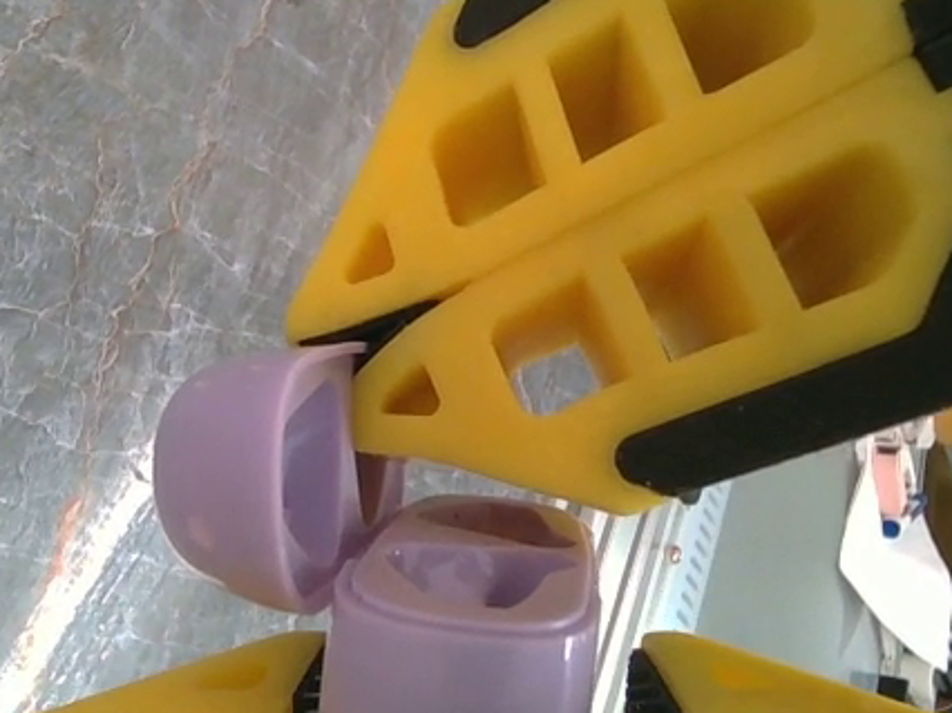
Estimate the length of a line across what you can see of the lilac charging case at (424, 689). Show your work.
Real span ≈ 2.0 cm
Edge pixels: (323, 683), (589, 700)
Span in the image = √((589 − 323)² + (700 − 683)²) = 267 px
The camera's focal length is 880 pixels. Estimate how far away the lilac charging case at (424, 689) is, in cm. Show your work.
Distance from the camera = focal length × real span ÷ span in the image = 880 × 2.0 ÷ 267 = 6.6 cm
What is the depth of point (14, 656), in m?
0.215
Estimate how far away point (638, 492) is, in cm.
7.3
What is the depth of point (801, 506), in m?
0.664
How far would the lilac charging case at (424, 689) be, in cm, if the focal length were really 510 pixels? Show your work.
Distance from the camera = focal length × real span ÷ span in the image = 510 × 2.0 ÷ 267 = 3.8 cm
